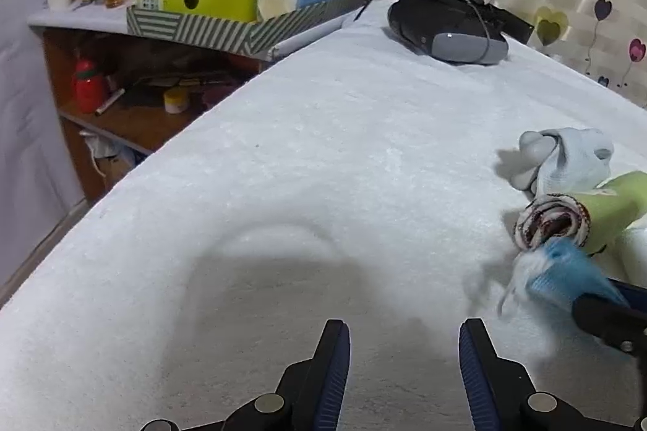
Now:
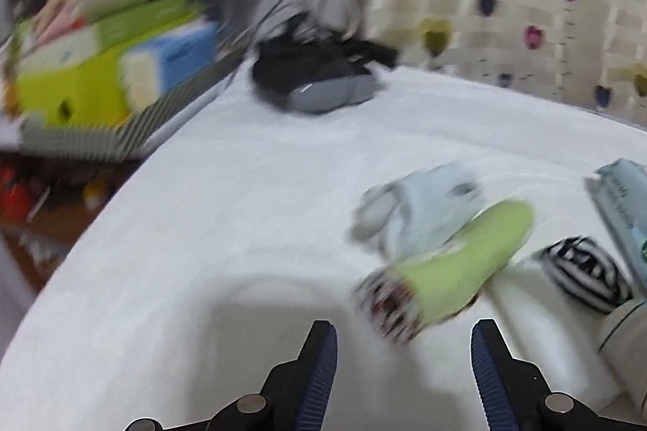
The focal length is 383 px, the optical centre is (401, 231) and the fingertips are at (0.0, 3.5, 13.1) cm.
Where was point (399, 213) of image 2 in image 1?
[554, 157]
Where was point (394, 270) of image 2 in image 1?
[566, 196]
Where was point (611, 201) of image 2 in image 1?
out of view
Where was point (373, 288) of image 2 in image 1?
[541, 210]
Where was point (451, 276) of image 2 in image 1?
[610, 213]
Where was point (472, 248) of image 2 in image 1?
[623, 197]
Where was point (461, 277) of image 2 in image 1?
[614, 217]
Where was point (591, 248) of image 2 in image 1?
out of view
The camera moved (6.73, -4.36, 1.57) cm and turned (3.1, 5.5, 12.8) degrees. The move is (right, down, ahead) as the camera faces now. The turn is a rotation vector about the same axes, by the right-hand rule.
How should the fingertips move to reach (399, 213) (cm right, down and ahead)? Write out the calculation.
Match in image 1: (554, 157)
Lens distortion: too large to triangulate
Depth ≈ 22.5 cm
Right of the camera = (x − centre x) × depth / focal length = (399 − 401) × 22.5 / 383 = -0.1 cm
Down from the camera = (y − centre y) × depth / focal length = (213 − 231) × 22.5 / 383 = -1.1 cm
Offset = (right, down, depth) − fingertips = (-0.1, -1.1, 22.5) − (0.0, 3.5, 13.1) = (-0.1, -4.6, 9.4) cm
Between the fingers? no
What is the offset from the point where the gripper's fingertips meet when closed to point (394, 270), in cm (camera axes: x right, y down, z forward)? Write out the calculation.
Match in image 1: (566, 196)
Lens distortion: too large to triangulate
Depth ≈ 17.7 cm
Right of the camera = (x − centre x) × depth / focal length = (394 − 401) × 17.7 / 383 = -0.3 cm
Down from the camera = (y − centre y) × depth / focal length = (270 − 231) × 17.7 / 383 = 1.8 cm
Offset = (right, down, depth) − fingertips = (-0.3, 1.8, 17.7) − (0.0, 3.5, 13.1) = (-0.3, -1.7, 4.6) cm
Between the fingers? no
